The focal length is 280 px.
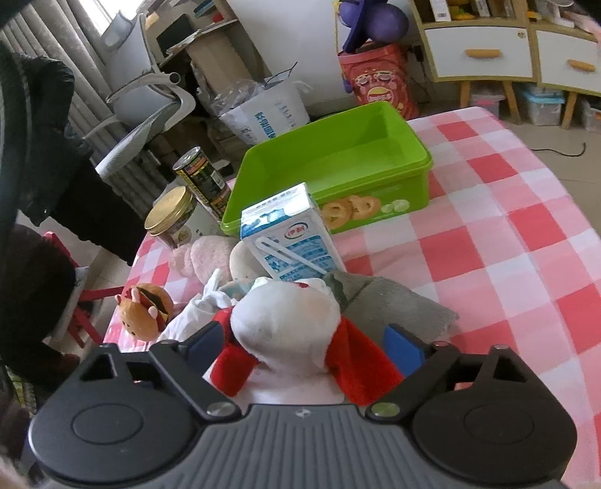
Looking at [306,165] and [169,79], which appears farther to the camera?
[169,79]

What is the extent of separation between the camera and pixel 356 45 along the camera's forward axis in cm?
79.6

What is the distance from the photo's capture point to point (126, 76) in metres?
0.98

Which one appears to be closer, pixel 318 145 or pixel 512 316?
pixel 512 316

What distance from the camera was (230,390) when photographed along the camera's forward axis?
6.26 inches

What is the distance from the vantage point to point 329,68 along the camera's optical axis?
3.524ft

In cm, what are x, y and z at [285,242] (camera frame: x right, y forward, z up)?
(-1.4, 22.7, 1.6)

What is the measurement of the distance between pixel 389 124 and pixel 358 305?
30.1 centimetres

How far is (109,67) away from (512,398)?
1899mm

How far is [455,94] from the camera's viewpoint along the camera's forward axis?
87.6cm

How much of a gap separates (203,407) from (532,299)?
0.25m

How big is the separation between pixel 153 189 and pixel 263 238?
5.393 feet

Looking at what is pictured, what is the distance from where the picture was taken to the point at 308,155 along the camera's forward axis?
44.4cm

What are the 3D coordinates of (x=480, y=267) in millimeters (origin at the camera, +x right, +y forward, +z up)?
(165, 222, -5)

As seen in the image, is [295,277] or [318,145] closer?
[295,277]

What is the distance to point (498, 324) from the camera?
18.5 centimetres

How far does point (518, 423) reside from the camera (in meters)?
0.04
